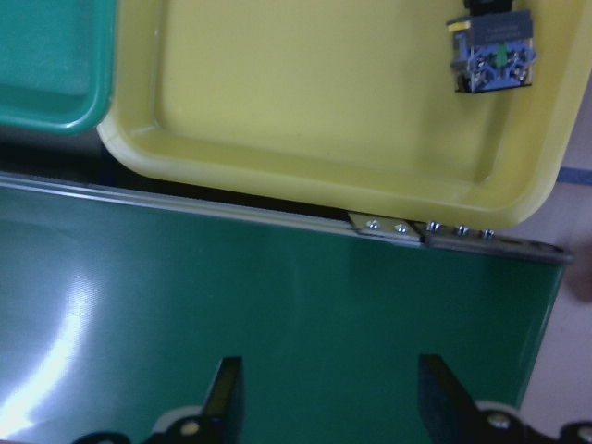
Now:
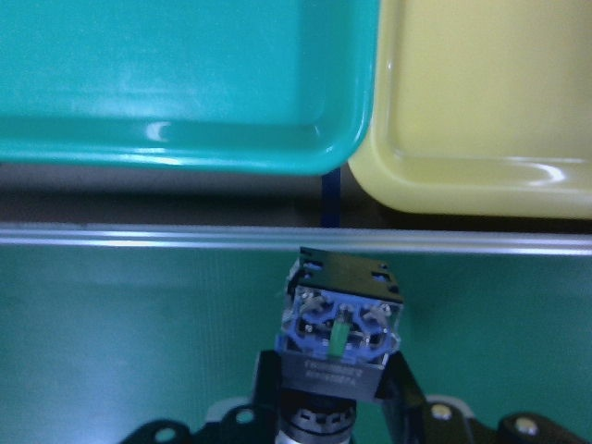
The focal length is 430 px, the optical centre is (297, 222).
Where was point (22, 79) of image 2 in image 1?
out of view
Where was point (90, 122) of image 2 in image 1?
out of view
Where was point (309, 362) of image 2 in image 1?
moved
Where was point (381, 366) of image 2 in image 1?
moved
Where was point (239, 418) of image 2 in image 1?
on the gripper
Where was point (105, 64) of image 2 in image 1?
out of view
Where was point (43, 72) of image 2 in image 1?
out of view
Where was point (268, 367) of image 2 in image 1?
moved
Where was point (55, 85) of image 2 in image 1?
out of view
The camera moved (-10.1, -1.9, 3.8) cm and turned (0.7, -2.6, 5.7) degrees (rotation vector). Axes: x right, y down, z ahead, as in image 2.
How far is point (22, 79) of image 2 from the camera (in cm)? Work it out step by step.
In image 1: out of view, so can't triangulate
Depth by eye ≈ 22.4 cm
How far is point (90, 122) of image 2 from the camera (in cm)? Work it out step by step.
In image 1: out of view, so can't triangulate
Depth by eye ≈ 22.8 cm
